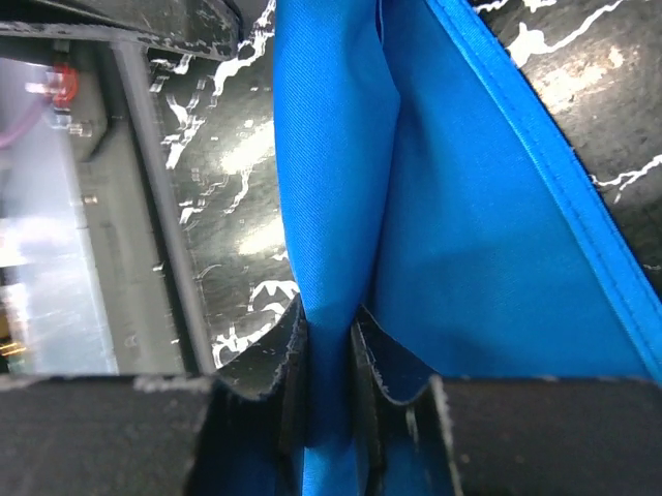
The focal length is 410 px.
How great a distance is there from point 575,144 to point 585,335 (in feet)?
0.157

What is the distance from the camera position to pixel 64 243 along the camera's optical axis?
0.405m

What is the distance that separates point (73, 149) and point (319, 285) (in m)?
0.330

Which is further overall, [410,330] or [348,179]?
[410,330]

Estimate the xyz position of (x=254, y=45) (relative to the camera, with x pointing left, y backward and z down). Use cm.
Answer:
(3.5, -17.6, -9.0)

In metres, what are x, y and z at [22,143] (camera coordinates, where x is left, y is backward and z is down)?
(0.374, -0.479, -0.131)

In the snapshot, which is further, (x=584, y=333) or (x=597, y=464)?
(x=584, y=333)

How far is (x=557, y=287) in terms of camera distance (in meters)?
0.104

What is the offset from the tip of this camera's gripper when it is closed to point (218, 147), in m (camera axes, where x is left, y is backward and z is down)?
(0.057, -0.055, -0.073)

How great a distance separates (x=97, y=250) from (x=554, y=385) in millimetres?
367

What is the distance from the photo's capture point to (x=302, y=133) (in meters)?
0.111

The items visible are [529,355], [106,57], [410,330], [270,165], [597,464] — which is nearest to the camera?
[597,464]

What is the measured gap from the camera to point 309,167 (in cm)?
11.1

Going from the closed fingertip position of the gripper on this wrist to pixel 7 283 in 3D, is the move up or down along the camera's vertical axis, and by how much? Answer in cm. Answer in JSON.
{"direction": "down", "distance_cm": 3.2}

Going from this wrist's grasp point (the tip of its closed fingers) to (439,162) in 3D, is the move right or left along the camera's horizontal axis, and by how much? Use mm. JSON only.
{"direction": "right", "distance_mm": 33}

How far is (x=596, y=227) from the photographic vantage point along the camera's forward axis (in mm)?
96

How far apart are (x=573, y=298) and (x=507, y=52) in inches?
2.63

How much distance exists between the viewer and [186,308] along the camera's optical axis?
0.252m

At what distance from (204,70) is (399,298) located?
15.6 centimetres

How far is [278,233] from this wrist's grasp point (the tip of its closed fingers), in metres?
0.048

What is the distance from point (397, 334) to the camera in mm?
136

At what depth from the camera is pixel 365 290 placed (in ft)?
0.422

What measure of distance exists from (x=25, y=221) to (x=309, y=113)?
22.42 inches

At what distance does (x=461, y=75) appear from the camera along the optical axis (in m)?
0.114

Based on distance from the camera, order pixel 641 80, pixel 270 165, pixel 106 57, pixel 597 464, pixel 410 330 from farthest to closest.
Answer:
1. pixel 106 57
2. pixel 270 165
3. pixel 410 330
4. pixel 641 80
5. pixel 597 464

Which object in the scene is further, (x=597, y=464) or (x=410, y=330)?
(x=410, y=330)

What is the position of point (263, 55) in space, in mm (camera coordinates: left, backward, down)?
(31, -173, -85)
